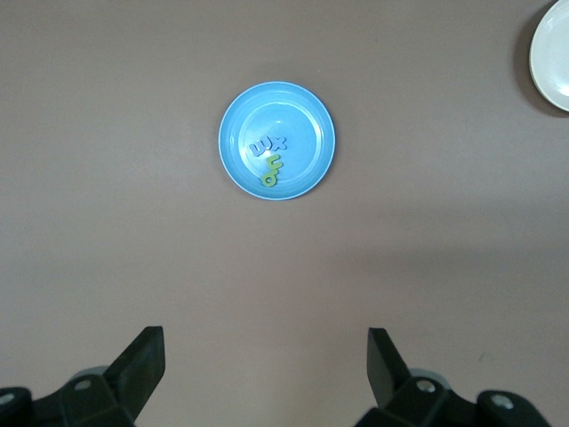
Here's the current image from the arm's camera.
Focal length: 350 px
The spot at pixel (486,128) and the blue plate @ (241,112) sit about 425 millimetres from each other.
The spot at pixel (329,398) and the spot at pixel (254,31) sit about 683 millimetres from each other.
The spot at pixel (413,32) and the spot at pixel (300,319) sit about 542 millimetres from each other.
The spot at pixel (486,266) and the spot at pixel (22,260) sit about 865 millimetres from each other.
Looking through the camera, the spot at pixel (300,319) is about 642 millimetres away.
